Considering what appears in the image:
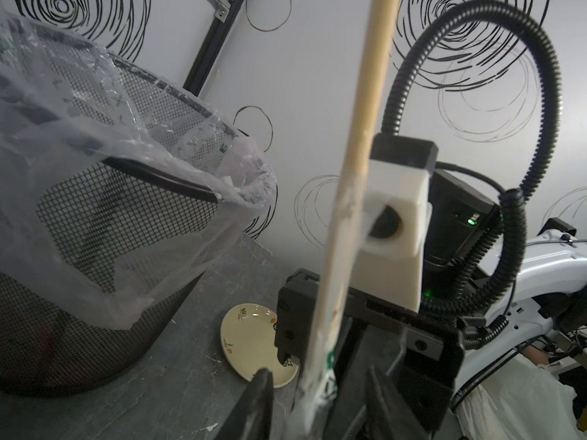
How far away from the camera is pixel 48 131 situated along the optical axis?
0.493 ft

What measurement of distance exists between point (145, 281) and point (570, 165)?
0.800 metres

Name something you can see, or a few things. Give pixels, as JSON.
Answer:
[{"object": "packaging", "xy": [331, 277]}, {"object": "mesh bin", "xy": [57, 332]}]

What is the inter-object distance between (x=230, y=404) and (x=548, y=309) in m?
0.443

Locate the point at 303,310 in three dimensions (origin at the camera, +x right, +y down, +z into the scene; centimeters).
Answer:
(0.6, 4.7, 15.1)

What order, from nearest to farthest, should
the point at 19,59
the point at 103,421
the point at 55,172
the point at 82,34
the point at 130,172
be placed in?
the point at 55,172
the point at 130,172
the point at 19,59
the point at 103,421
the point at 82,34

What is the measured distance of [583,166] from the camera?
53.3 centimetres

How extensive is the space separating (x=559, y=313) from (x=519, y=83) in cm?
46.6

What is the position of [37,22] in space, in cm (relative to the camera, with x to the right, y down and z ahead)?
(-21.5, -15.6, 25.1)

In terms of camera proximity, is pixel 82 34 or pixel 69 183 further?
pixel 82 34

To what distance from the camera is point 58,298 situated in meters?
0.210

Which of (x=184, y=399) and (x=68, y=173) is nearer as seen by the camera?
(x=68, y=173)

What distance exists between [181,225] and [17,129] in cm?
9.2

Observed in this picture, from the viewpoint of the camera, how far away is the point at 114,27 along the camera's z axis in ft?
1.766

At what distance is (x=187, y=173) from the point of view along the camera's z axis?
186 mm

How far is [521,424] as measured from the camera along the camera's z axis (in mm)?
552

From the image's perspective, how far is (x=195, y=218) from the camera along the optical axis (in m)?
0.203

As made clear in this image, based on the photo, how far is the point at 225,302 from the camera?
0.521 metres
